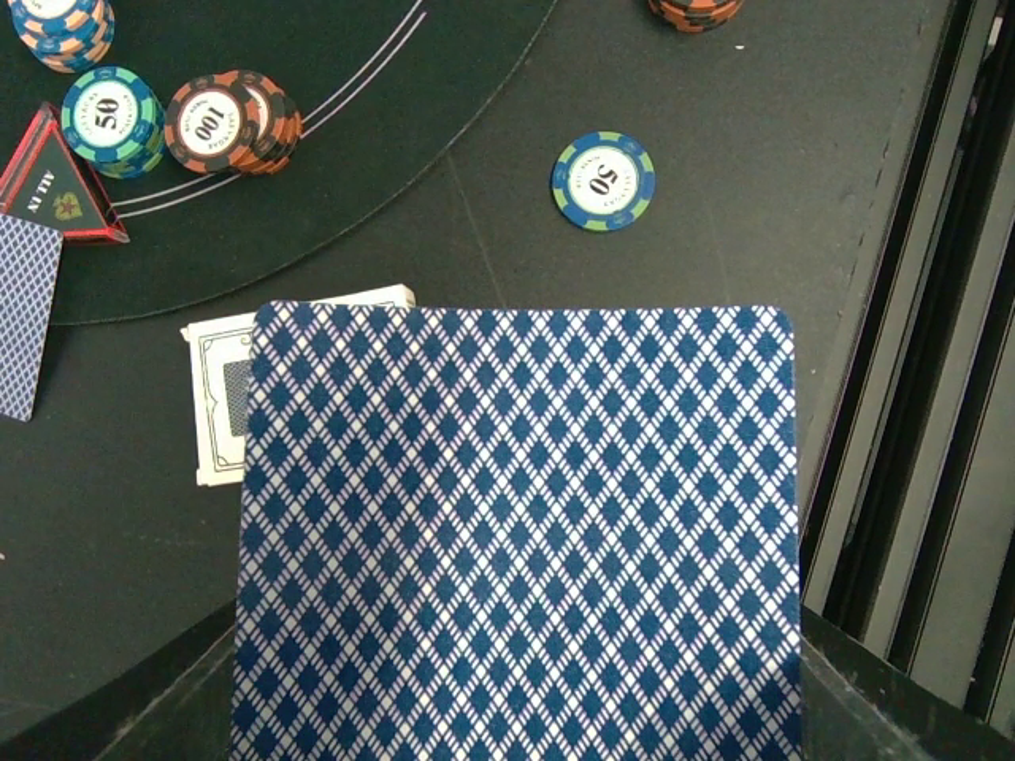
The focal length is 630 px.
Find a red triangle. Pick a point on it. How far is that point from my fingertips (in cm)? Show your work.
Where the fingertips would meet: pixel (513, 600), depth ~ 9.6 cm
Red triangle: pixel (51, 189), depth ~ 26.5 cm
Forward = object depth - fingertip depth = 26.5 - 9.6 = 16.9 cm
Right of the fingertips ~ -19.8 cm
Down from the fingertips ~ -11.8 cm
Total distance = sqrt(forward**2 + right**2 + down**2) = sqrt(16.9**2 + (-19.8)**2 + (-11.8)**2) = 28.6 cm
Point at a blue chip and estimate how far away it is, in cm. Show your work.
Location: (605, 173)
Opposite edges: (552, 181), (654, 181)
Span in pixels = 654 - 552 = 102 px
Real span ~ 4.0 cm
Depth = focal length * real span / span in pixels = 630 * 4.0 / 102 = 24.7 cm
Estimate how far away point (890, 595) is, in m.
0.230
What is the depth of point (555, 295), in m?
0.248
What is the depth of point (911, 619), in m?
0.229
